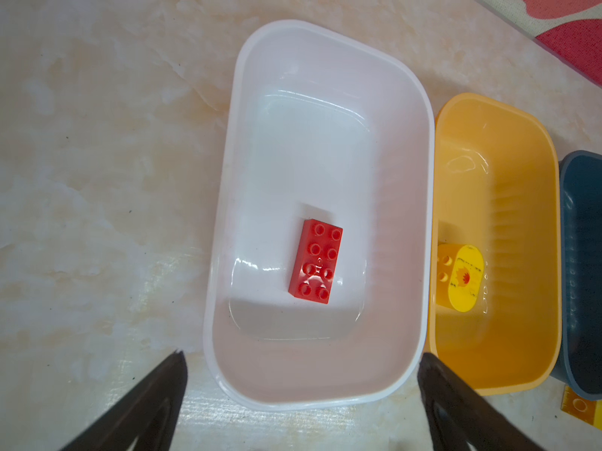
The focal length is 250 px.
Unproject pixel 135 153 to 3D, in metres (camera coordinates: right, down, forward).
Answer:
(-0.130, -0.053, 0.198)

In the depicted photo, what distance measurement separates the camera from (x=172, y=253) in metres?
0.203

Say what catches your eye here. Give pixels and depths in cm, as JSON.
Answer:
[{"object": "red lego", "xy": [315, 267], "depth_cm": 21.3}]

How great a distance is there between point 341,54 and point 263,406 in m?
0.239

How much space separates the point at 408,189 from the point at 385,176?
35 millimetres

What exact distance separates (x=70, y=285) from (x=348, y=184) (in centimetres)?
23.7

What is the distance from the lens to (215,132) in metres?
0.218

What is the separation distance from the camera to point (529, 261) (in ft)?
0.888

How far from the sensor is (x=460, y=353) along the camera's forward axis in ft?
0.892

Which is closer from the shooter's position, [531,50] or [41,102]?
[41,102]

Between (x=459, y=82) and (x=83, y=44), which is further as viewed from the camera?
(x=459, y=82)

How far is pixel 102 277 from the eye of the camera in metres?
0.188

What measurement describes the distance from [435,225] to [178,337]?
0.221 meters

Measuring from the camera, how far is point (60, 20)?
187 millimetres

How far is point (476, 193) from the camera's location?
30.7cm

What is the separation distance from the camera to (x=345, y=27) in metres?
0.265

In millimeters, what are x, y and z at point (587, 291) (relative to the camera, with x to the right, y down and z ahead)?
(391, 83, 343)
